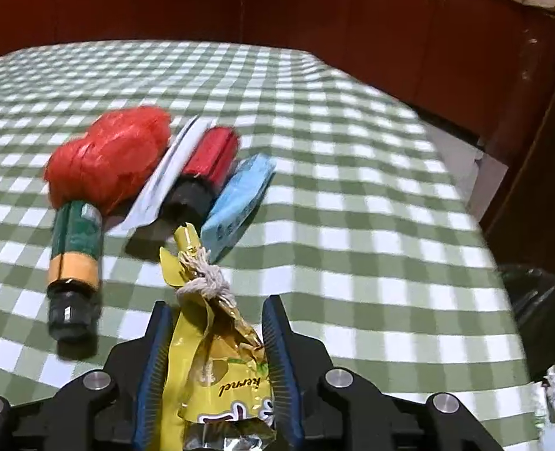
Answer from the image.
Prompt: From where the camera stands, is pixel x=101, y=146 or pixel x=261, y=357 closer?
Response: pixel x=261, y=357

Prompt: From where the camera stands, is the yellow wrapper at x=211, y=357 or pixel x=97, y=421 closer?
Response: pixel x=97, y=421

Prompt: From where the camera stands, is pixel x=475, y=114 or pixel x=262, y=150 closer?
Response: pixel x=262, y=150

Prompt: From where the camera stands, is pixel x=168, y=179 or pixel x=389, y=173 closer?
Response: pixel x=168, y=179

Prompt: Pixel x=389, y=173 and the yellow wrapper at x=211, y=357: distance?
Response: 17.5 cm

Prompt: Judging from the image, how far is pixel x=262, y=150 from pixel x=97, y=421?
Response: 19.8 cm

